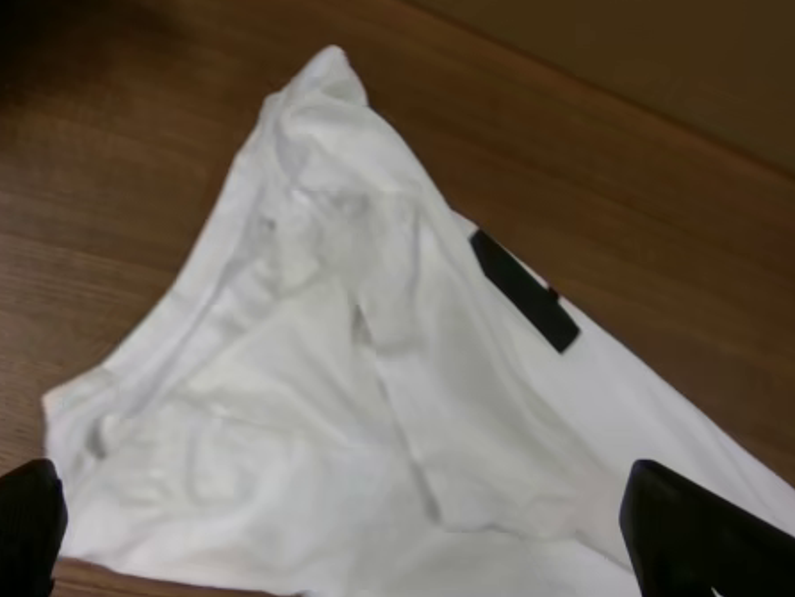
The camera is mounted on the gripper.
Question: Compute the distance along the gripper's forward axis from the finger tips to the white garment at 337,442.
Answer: 5.3 in

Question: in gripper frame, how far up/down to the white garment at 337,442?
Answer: 4.3 in down

